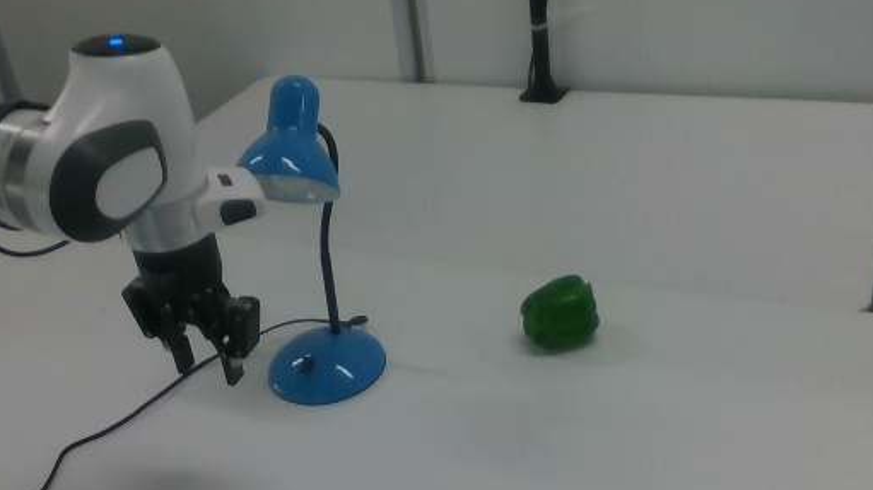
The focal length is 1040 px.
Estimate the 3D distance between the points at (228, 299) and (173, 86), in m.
0.21
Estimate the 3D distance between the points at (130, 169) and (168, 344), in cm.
26.8
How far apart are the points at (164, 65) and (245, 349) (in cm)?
28.0
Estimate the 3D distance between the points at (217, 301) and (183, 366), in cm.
11.8
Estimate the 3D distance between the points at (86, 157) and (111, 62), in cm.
8.3
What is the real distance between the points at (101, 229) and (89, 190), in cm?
3.7
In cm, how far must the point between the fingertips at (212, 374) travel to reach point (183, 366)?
3.0
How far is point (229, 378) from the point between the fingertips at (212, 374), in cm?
3.4
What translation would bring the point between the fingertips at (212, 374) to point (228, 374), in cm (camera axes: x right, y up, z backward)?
2.1, 0.2, 2.8
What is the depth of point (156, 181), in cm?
82.2
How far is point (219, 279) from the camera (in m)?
0.96
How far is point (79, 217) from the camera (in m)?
0.78
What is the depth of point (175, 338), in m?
1.02
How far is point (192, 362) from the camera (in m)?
1.05
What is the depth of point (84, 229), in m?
0.78
